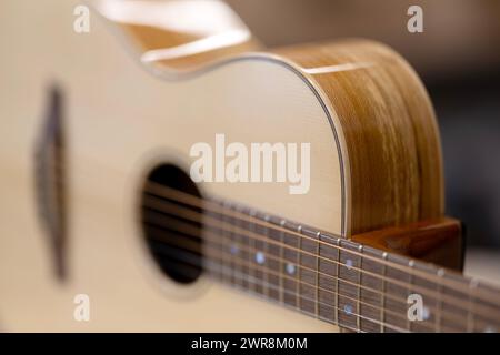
In the actual world, the surface at (x=232, y=135) is how far from the guitar soundhole at (x=172, y=222)? Roughly is fine. Answer: 12 centimetres.
In the actual world, the surface at (x=280, y=184) is how far from the surface at (x=142, y=38)? Roughly is fine. Answer: 21 centimetres.
How far is the surface at (x=68, y=292) beyond the surface at (x=280, y=184) as seen from the camera? Roughly is fine. Answer: 23 centimetres.
If I'm looking through this camera, how far away is the guitar soundhole? Roughly is fine. Answer: 105 centimetres.
